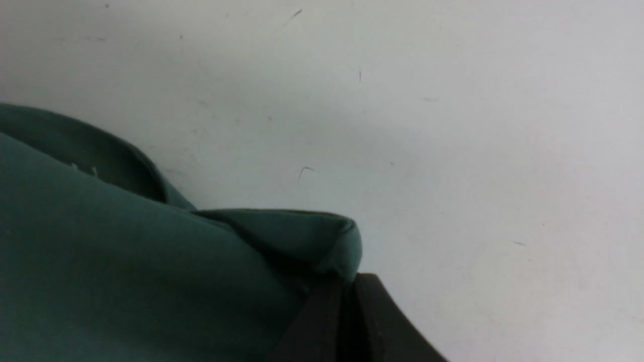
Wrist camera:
How far from the point at (522, 42) is the point at (617, 270) in centimetres? -> around 12.6 cm
Give me the depth of the point at (401, 209). Use centimetres. -> around 21.6 cm
I need to know which of the point at (65, 53) and the point at (617, 270) is farther from the camera. -> the point at (65, 53)
Quick one: depth of the point at (153, 151) in centimetres? -> around 23.7 cm
